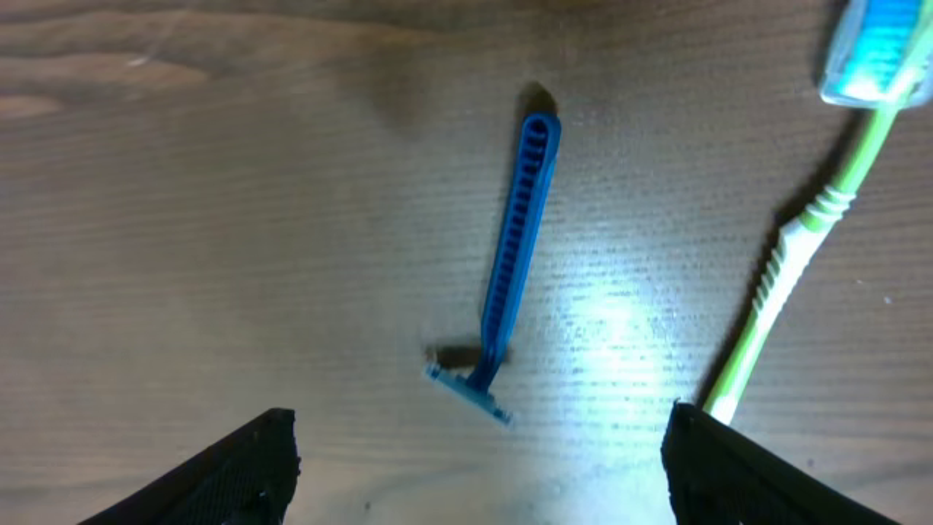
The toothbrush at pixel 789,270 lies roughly 12.5 centimeters from the fingertips.
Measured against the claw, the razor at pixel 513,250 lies right.
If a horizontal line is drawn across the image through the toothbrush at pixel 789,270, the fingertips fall below it.
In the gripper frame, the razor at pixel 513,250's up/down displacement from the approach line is 0.4 centimeters up.
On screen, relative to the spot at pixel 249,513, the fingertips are higher.
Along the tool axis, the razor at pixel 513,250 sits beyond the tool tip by 7.8 centimeters.
